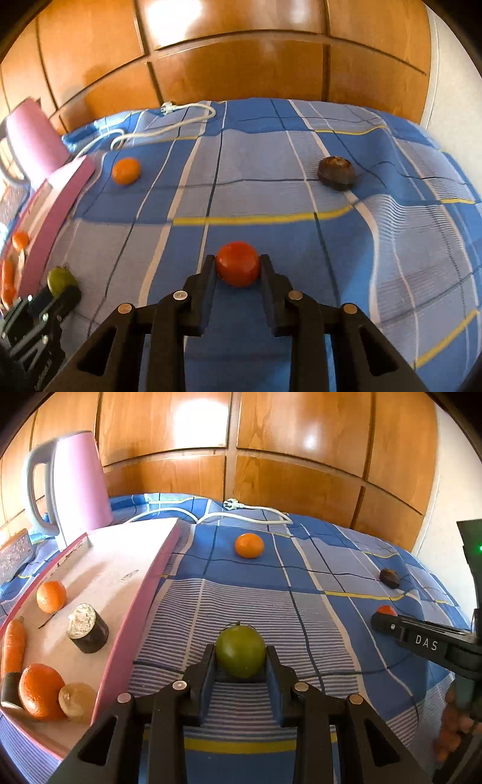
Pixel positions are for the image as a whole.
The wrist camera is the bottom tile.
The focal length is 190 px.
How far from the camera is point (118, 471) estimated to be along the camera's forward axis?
32.7 cm

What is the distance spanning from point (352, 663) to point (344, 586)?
4.82 inches

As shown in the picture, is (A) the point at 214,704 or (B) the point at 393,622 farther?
(B) the point at 393,622

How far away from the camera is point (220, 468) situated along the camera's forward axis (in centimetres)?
36.7

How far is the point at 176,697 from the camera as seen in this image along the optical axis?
0.069m

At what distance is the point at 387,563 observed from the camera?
30.7 centimetres

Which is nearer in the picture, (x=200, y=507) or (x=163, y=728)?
(x=163, y=728)

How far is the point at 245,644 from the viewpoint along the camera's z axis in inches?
4.12

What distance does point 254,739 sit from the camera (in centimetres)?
8.3

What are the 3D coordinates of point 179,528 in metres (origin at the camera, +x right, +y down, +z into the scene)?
(-0.090, -0.113, 0.258)

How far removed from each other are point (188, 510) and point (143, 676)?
1.262 ft

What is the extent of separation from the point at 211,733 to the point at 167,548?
192 mm

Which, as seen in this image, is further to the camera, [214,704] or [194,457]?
[194,457]

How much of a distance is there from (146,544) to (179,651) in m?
0.187

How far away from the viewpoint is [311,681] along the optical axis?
11.5cm

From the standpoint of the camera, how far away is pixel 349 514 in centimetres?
44.1

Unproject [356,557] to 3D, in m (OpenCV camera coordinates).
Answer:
(0.228, -0.085, 0.299)
